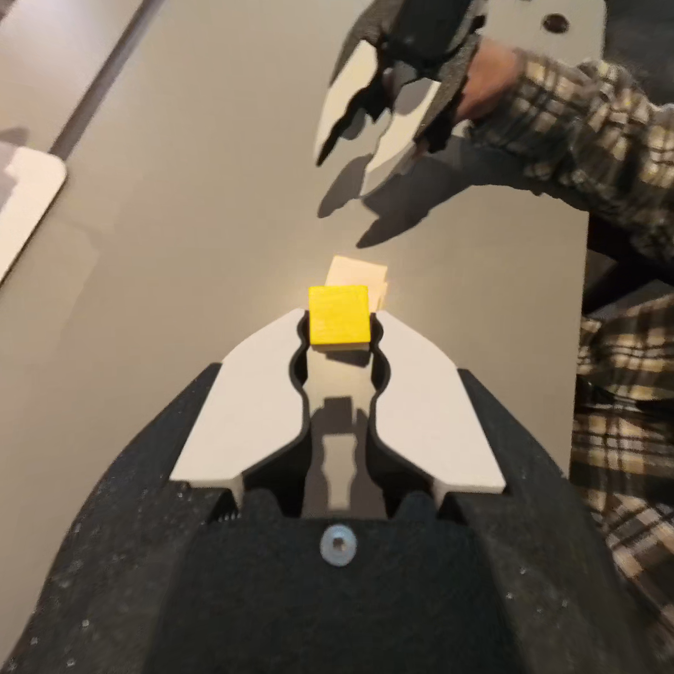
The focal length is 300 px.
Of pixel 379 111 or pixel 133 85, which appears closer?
pixel 379 111

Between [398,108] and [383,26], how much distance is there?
0.057 meters

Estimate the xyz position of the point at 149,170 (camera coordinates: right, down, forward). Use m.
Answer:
(-0.209, -0.186, 0.343)

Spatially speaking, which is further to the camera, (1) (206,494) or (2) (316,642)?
(1) (206,494)

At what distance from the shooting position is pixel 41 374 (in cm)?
28.8

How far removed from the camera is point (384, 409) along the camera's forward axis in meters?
0.079

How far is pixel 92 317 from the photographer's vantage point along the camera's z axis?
30.2cm

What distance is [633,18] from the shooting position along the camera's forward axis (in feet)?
4.582

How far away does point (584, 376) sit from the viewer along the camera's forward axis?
1.111 ft

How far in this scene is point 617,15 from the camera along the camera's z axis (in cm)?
139.9

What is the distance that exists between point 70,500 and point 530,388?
0.418 meters

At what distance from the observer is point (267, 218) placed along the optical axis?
32.8cm

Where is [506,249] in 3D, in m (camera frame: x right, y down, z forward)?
(0.180, -0.093, 0.318)

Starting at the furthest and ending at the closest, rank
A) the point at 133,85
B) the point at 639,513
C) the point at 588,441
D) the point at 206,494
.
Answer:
1. the point at 133,85
2. the point at 588,441
3. the point at 639,513
4. the point at 206,494

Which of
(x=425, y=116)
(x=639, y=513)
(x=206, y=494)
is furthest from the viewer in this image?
(x=639, y=513)

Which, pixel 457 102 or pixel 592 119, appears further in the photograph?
pixel 592 119

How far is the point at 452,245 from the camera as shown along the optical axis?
0.319 metres

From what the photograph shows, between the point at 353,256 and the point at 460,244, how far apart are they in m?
0.114

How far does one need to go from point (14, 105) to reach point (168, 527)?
0.560 metres

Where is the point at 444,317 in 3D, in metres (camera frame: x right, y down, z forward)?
(0.108, -0.019, 0.300)

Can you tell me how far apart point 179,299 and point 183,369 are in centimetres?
7.1

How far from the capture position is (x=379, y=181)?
25.3 centimetres

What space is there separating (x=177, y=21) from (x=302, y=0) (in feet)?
0.550
